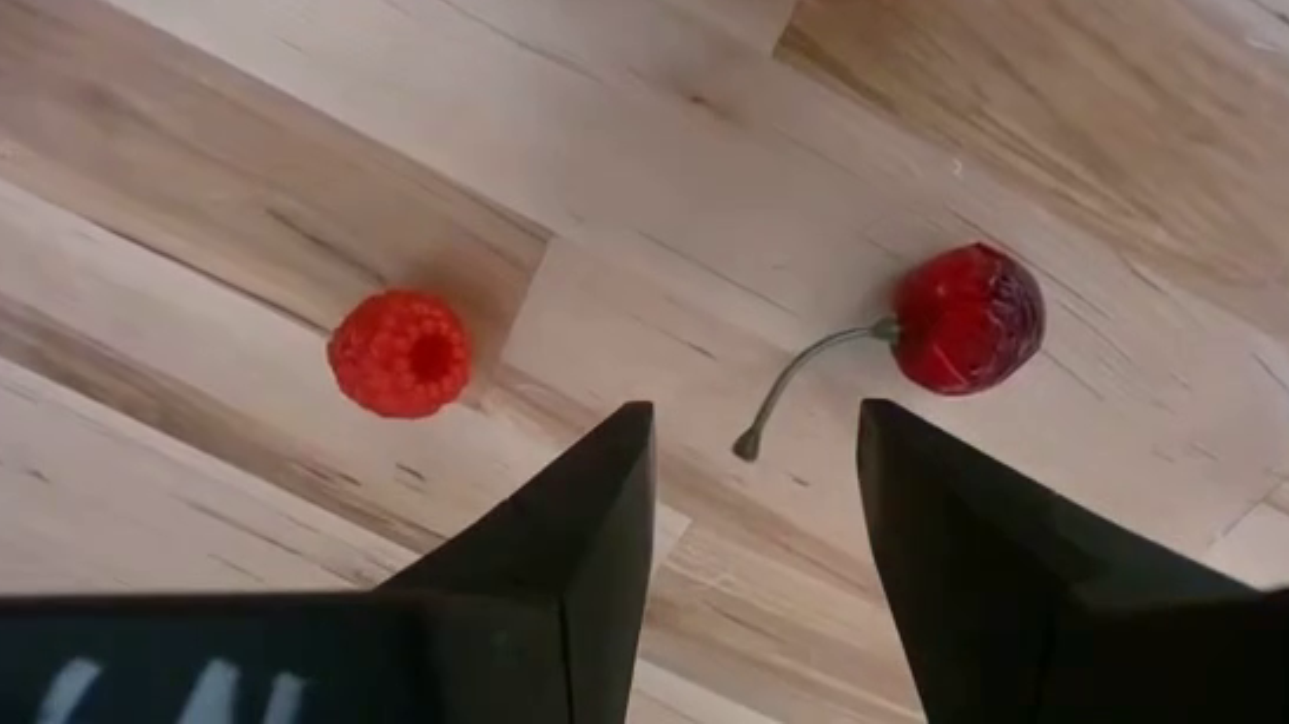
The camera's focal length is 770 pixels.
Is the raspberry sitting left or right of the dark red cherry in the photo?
left
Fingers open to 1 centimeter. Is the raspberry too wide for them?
yes
